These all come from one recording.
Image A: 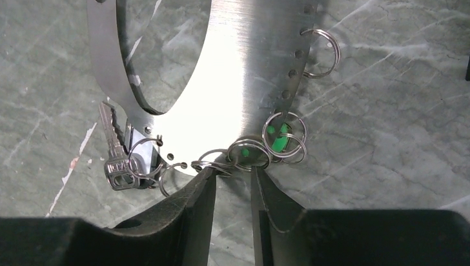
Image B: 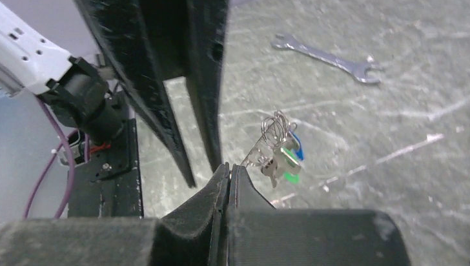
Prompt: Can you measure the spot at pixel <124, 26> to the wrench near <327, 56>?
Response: approx. 0.452 m

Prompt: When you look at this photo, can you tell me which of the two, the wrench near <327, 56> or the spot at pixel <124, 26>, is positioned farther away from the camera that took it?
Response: the wrench near <327, 56>

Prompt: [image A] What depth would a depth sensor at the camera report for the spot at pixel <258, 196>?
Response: approx. 0.104 m

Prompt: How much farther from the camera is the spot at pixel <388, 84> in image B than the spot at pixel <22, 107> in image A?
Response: 0.260 m

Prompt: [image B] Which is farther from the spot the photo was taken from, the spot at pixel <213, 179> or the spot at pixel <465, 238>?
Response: the spot at pixel <465, 238>

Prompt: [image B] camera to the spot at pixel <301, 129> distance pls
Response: approx. 0.430 m

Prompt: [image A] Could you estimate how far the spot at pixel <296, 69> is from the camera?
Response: approx. 0.135 m

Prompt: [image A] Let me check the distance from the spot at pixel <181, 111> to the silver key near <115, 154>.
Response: approx. 0.051 m

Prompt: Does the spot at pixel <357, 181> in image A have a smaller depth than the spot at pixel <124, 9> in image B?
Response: no

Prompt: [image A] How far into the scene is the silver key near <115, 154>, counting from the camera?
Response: approx. 0.169 m

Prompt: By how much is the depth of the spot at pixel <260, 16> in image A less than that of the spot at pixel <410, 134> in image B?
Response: 0.248 m

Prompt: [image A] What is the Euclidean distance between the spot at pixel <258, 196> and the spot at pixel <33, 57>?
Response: approx. 0.160 m

